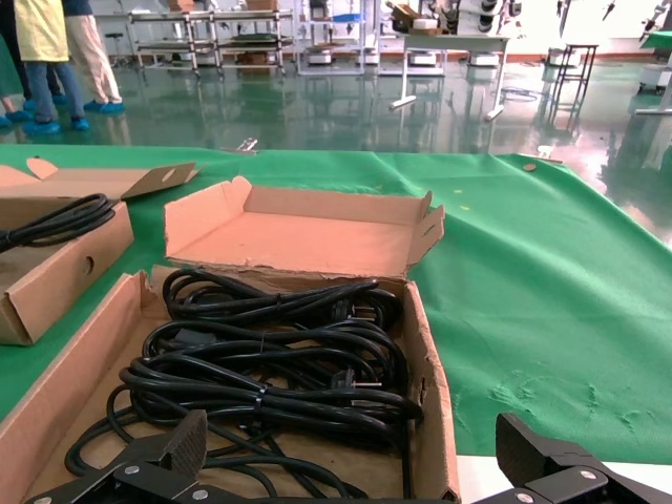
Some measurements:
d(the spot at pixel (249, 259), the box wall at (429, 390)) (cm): 21.6
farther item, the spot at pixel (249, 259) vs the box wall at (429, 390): spot at pixel (249, 259)
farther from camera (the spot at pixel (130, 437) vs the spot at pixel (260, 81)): spot at pixel (260, 81)
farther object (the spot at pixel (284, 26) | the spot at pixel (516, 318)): spot at pixel (284, 26)
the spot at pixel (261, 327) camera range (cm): 34.2
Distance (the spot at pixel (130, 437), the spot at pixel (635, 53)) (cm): 621.7
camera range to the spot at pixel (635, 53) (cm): 471.4
